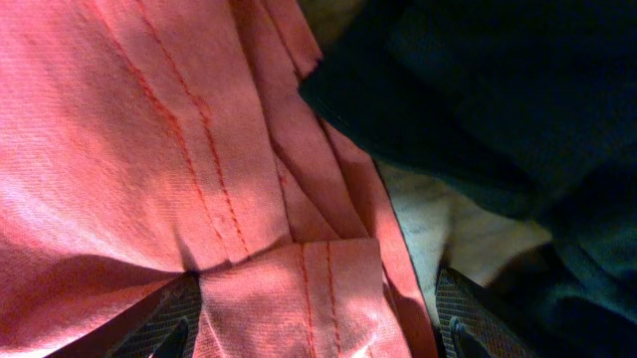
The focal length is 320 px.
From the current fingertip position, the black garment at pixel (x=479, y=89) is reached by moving 0.032 metres right, 0.061 metres up and 0.008 metres back.
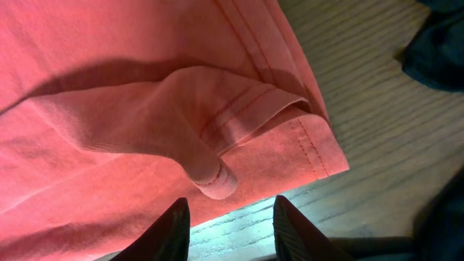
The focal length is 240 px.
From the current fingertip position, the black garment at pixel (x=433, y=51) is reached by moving 0.105 metres right, 0.058 metres up and 0.055 metres forward.
